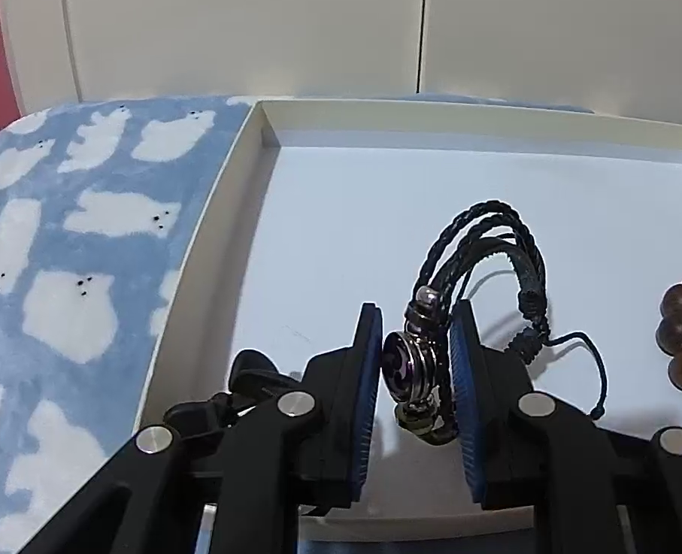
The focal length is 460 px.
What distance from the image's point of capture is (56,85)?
0.359 metres

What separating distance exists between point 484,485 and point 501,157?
0.257 meters

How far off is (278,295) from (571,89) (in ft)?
1.024

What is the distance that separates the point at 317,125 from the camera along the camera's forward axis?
285 millimetres

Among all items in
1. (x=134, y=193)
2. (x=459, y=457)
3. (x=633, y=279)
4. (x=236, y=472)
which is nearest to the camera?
(x=236, y=472)

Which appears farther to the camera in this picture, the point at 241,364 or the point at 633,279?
the point at 633,279

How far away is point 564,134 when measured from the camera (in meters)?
0.277

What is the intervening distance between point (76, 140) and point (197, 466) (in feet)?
1.061

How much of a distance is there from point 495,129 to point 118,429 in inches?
10.68

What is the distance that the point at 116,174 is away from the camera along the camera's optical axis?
274 millimetres

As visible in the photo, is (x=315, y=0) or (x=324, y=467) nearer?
(x=324, y=467)

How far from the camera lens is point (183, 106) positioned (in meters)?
0.339

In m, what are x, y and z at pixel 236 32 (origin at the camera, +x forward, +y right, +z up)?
(0.329, -0.090, 0.191)

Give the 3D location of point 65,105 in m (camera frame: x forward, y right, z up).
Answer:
(0.359, -0.266, 0.145)

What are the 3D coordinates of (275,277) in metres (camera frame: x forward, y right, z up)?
(0.215, -0.030, 0.000)

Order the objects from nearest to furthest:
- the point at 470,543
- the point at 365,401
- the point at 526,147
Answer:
1. the point at 365,401
2. the point at 470,543
3. the point at 526,147

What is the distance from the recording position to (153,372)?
0.449 ft

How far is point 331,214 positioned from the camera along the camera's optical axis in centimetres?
24.6

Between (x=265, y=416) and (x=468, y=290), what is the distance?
14.4 cm

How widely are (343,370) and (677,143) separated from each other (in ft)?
1.083

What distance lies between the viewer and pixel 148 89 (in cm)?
36.4

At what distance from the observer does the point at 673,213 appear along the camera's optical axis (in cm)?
24.1

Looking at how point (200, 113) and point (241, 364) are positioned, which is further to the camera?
point (200, 113)
